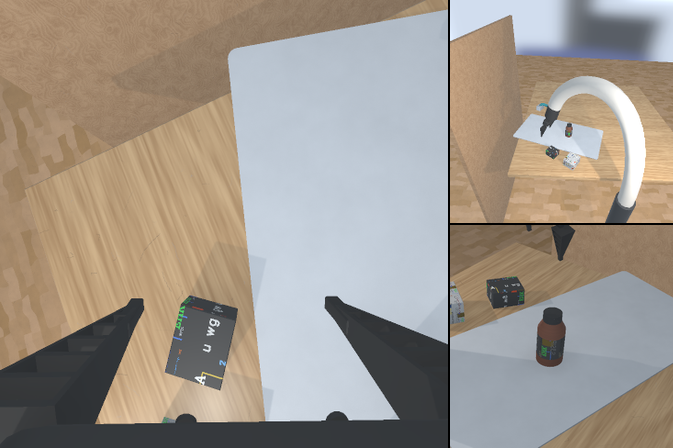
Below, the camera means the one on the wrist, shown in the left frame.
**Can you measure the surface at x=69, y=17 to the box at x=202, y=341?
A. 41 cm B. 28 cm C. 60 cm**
A

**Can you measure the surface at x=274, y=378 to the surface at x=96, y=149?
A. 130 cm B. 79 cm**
A

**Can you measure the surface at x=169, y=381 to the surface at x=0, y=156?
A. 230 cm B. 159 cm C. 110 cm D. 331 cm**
B

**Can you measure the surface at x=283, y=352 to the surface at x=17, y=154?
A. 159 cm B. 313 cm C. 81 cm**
A

